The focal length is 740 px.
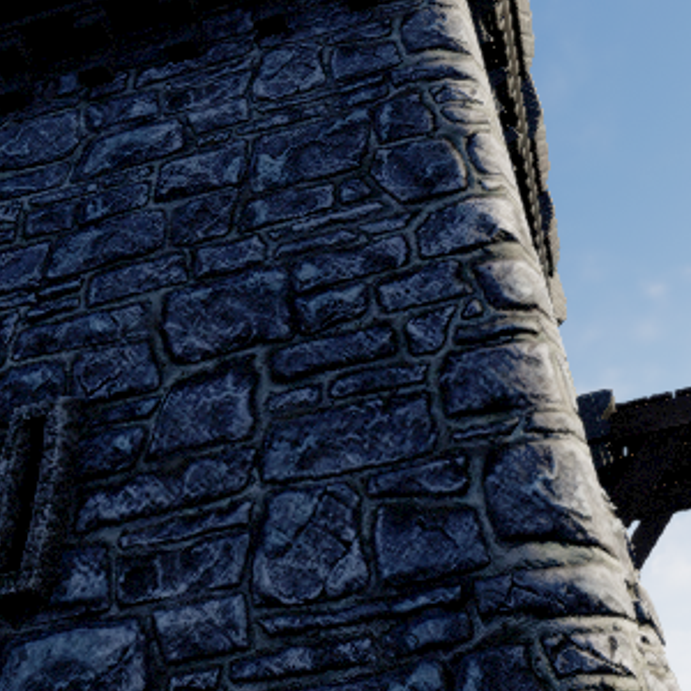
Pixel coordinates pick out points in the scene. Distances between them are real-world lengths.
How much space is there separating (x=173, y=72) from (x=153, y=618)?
18.9 feet

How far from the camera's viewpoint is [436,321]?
5.47 metres

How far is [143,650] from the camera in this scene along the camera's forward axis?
192 inches

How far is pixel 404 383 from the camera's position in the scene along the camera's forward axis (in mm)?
5280

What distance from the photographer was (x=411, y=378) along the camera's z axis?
5.28m

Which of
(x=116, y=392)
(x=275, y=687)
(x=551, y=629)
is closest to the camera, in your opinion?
(x=551, y=629)

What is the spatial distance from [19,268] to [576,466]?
5390 millimetres

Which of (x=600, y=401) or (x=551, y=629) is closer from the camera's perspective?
(x=551, y=629)

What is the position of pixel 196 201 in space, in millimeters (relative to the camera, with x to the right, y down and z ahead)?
(-1303, -1307, 7039)

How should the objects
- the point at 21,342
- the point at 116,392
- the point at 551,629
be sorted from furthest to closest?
the point at 21,342 > the point at 116,392 > the point at 551,629

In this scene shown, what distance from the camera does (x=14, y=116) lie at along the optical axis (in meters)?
8.72

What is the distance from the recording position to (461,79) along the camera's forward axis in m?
6.91

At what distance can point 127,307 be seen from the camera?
658cm

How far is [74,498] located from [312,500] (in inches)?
72.7

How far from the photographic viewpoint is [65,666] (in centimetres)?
499

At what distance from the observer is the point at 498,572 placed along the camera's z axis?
4.35 meters

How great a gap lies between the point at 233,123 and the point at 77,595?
14.8 feet

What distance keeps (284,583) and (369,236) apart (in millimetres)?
2846

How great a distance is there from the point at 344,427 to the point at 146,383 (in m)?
1.76

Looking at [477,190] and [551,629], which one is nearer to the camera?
[551,629]

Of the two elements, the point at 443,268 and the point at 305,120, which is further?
the point at 305,120

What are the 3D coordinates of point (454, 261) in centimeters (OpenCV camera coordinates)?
(88, -65, 572)

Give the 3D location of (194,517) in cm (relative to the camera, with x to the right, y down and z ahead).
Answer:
(-100, 119, 527)
